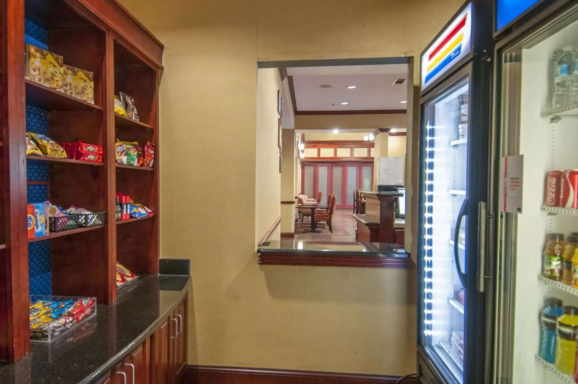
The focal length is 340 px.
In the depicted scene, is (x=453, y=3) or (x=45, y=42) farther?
(x=453, y=3)

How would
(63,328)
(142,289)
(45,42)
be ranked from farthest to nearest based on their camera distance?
(142,289), (45,42), (63,328)

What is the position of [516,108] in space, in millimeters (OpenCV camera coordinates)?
(973, -356, 1501)

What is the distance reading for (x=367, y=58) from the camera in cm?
240

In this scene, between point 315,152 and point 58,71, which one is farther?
point 315,152

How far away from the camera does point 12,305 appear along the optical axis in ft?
4.05

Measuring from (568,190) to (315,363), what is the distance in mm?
1866

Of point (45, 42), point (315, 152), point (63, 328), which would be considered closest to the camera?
point (63, 328)

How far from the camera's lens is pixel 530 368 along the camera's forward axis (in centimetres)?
157

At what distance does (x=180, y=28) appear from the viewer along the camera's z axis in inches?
95.6

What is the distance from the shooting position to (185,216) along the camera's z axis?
246 cm

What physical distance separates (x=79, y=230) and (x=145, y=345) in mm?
697

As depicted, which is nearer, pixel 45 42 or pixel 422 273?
pixel 45 42

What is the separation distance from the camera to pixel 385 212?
4.65 metres

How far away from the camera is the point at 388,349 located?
2429 millimetres

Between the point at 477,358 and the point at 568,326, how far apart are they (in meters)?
0.38

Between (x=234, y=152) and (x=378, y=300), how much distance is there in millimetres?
1474

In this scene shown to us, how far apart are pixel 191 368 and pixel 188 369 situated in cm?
2

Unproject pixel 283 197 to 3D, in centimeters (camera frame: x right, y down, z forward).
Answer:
(-15, 12, 798)

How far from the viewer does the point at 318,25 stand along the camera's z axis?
7.90 feet

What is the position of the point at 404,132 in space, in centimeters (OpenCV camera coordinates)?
(355, -183, 1063)

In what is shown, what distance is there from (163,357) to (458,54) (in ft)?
7.57

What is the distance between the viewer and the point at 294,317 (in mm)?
2454
